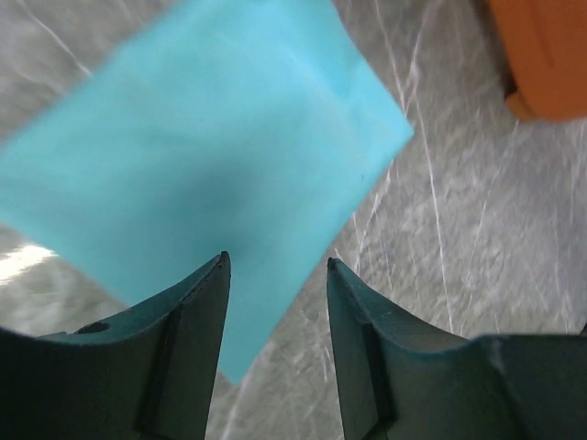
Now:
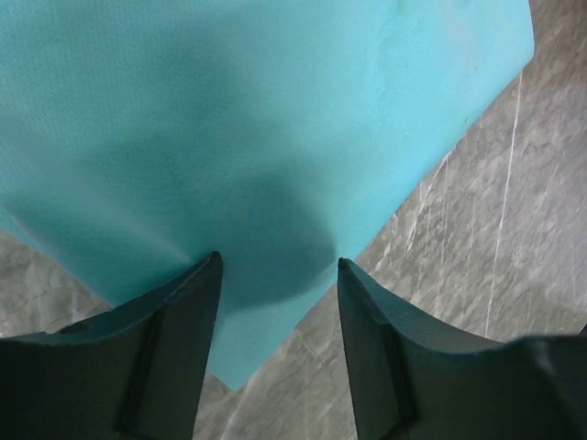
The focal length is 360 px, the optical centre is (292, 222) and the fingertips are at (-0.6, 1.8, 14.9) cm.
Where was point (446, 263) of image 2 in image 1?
[395, 288]
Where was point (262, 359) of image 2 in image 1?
[249, 365]
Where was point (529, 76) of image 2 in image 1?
[433, 143]
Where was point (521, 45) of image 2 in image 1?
[398, 132]
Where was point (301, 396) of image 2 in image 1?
[286, 397]
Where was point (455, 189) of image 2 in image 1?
[388, 231]
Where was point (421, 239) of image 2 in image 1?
[366, 271]
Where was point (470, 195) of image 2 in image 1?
[403, 235]
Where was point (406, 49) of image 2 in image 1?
[309, 145]
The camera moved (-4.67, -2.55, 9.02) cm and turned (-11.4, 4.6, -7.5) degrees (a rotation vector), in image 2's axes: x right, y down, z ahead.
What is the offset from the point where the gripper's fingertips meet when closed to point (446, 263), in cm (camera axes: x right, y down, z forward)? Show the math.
Same point in image 1: (395, 288)
Lens distortion: small
With the camera's turn undone = (395, 288) rotated by (11.4, -4.6, 7.5) degrees = (358, 226)
Shift in x = 358 - 446 = -88 px
Pixels from centre = 358 - 292 = 66 px
Depth = (focal length × move right - pixels from centre × move ahead) / shift = (360 × (-4.67) - 66 × 9.02) / (-88) = (-1681.2 - 595.32) / (-88) = -2276.52 / (-88) = 25.9 cm
Right of the camera = (x - centre x) × depth / focal length = (446 - 292) × 25.9 / 360 = 11.1 cm
Down from the camera = (y - centre y) × depth / focal length = (263 - 222) × 25.9 / 360 = 2.9 cm
Offset = (right, down, depth) - fingertips = (11.1, 2.9, 25.9) - (-0.6, 1.8, 14.9) = (11.7, 1.1, 11.0) cm
Between the fingers? no
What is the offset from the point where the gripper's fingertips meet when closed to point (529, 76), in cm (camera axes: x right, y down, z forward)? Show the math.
Same point in image 1: (433, 143)
Lens distortion: small
With the camera's turn undone = (433, 143) rotated by (11.4, -4.6, 7.5) degrees = (422, 86)
Shift in x = 422 - 529 = -107 px
Pixels from centre = 422 - 292 = 130 px
Depth = (focal length × move right - pixels from centre × move ahead) / shift = (360 × (-4.67) - 130 × 9.02) / (-107) = (-1681.2 - 1172.6) / (-107) = -2853.8 / (-107) = 26.7 cm
Right of the camera ≈ 17.9 cm
Down from the camera ≈ -10.9 cm
Offset = (right, down, depth) - fingertips = (17.9, -10.9, 26.7) - (-0.6, 1.8, 14.9) = (18.5, -12.7, 11.8) cm
Between the fingers? no
